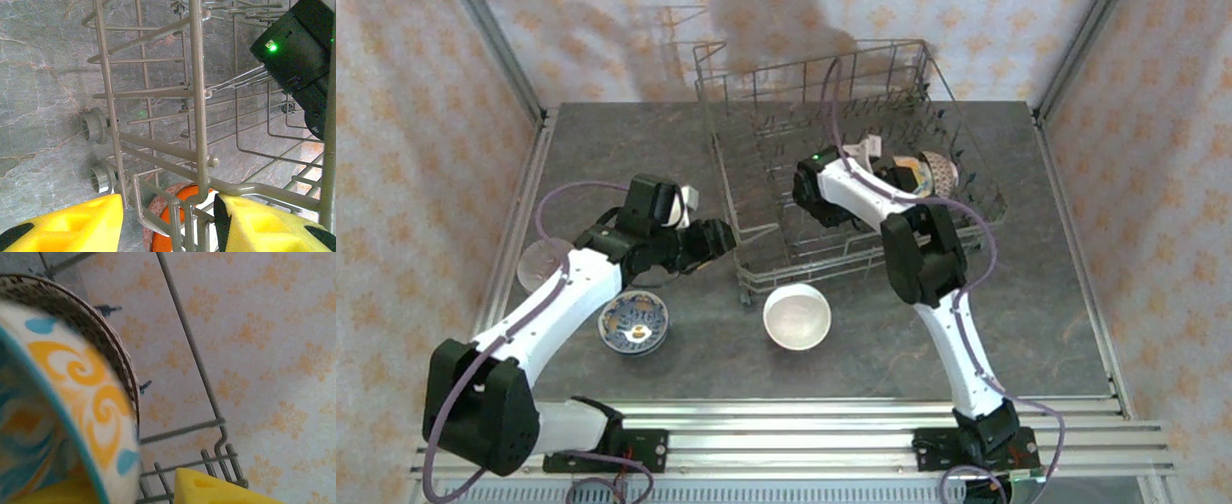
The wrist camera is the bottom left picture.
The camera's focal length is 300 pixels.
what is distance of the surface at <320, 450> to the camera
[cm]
45.1 centimetres
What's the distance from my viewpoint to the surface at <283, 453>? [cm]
46.3 centimetres
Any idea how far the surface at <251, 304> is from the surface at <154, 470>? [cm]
31.3 centimetres
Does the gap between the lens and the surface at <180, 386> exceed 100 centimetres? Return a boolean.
False
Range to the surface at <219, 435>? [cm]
48.4 centimetres
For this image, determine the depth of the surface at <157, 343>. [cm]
49.7 centimetres
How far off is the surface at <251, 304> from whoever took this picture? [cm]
45.8 centimetres
